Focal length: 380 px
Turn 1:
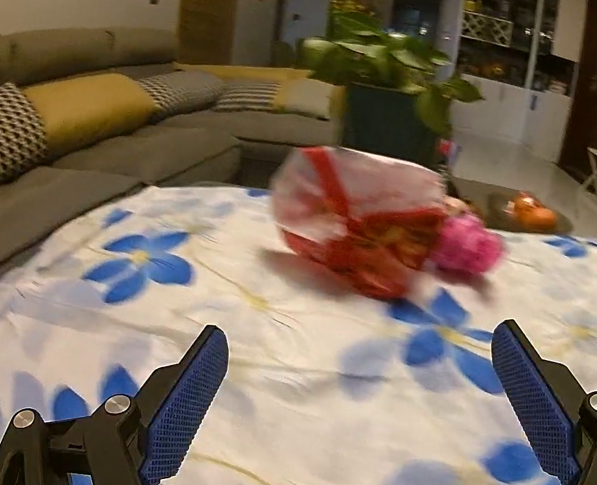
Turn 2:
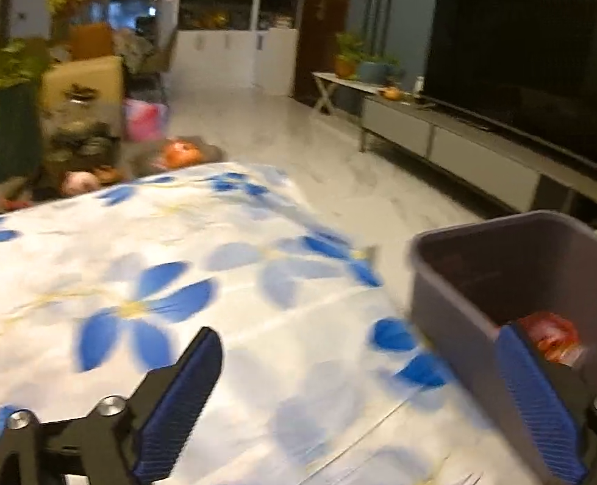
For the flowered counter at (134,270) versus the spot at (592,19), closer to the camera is the flowered counter at (134,270).
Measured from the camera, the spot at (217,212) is 0.318 m away.
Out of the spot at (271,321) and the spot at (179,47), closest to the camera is the spot at (271,321).
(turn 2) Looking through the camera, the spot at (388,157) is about 2.323 m away.
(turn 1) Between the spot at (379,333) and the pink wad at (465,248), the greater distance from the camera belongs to the pink wad at (465,248).
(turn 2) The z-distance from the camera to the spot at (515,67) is 1.407 m.
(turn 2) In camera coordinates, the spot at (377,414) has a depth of 0.166 m.
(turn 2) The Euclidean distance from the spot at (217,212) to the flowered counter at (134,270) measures 0.098 m.
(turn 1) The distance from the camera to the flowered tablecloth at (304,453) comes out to 0.167 m.
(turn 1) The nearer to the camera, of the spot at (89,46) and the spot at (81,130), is the spot at (81,130).
